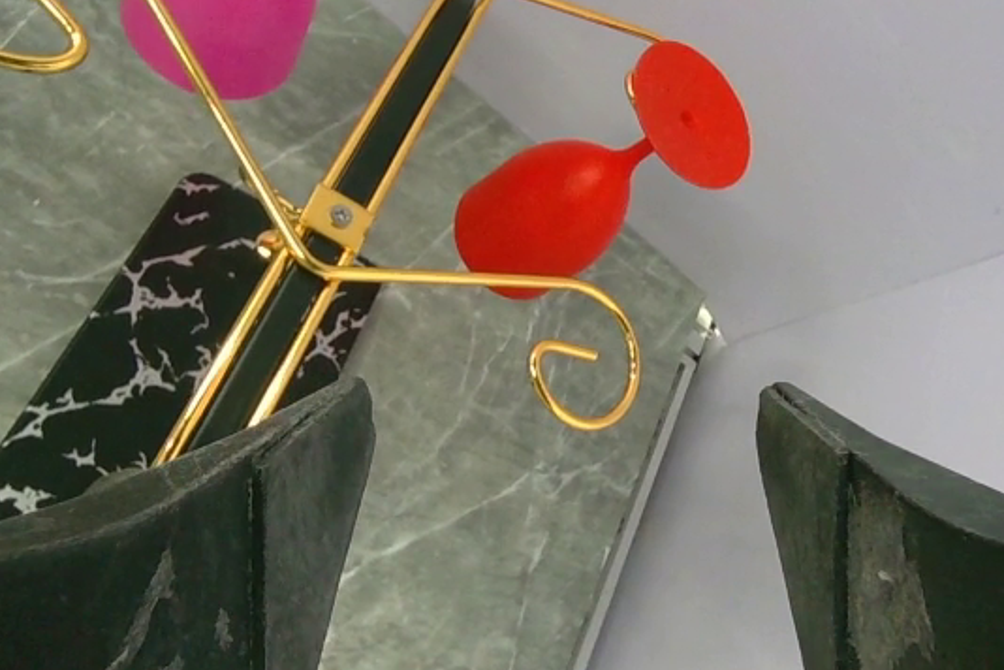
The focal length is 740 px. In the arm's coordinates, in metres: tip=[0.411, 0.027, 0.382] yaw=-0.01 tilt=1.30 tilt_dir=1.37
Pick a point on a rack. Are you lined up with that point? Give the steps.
Rack: at (345, 207)
Spot straight below the gripper: (236, 511)
Offset right in the picture ≈ -0.029 m, ignoring height (the point only appears right of the landing spot because of the viewpoint)
Offset up in the picture ≈ 0.072 m
Picture right, in the arm's axes = (cos(yaw), sin(yaw)) = (cos(-0.01), sin(-0.01)) = (1.000, -0.010)
Picture up, in the arm's axes = (-sin(yaw), cos(yaw)) = (0.010, 1.000)
Move = offset right · picture right + offset up · picture up = -0.029 · (1.000, -0.010) + 0.072 · (0.010, 1.000) = (-0.028, 0.072) m
Target = tip + move = (0.411, 0.027) + (-0.028, 0.072) = (0.383, 0.099) m
Length of the move = √((-0.028)² + 0.072²) = 0.077 m
Lined up (within 0.02 m)? 0.077 ≥ 0.02, so no
